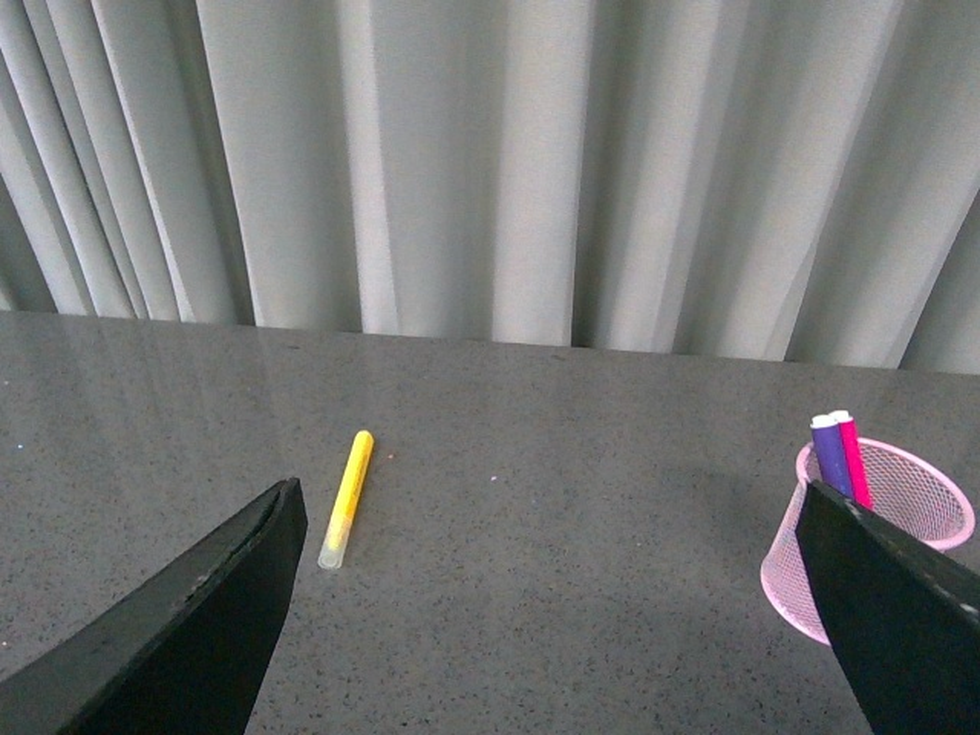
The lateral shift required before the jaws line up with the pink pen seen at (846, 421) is 19.1 cm right.
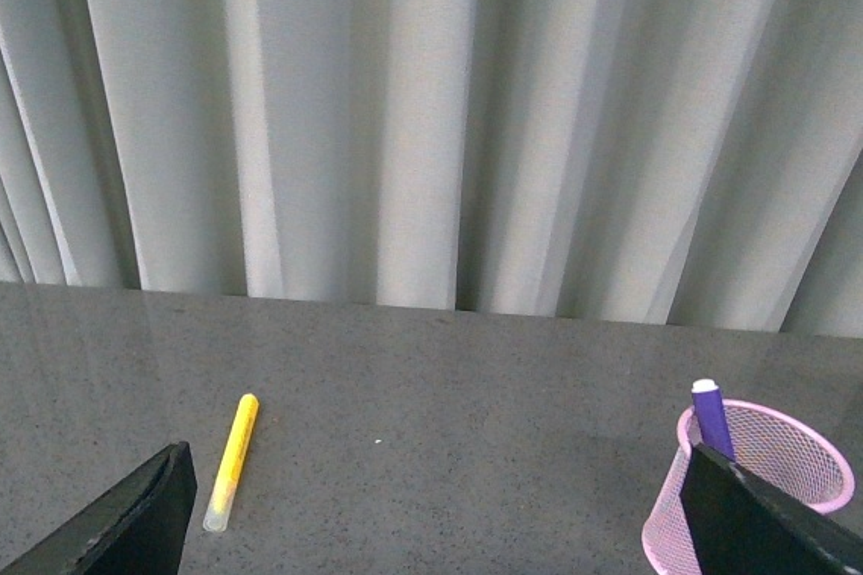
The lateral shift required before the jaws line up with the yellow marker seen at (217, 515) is 11.5 cm left.
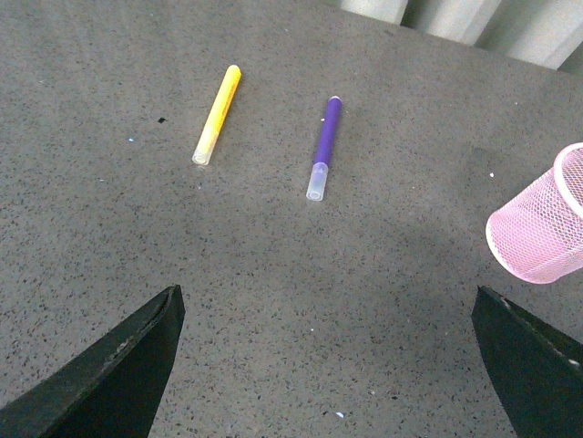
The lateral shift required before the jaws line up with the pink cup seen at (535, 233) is 18.7 cm right.
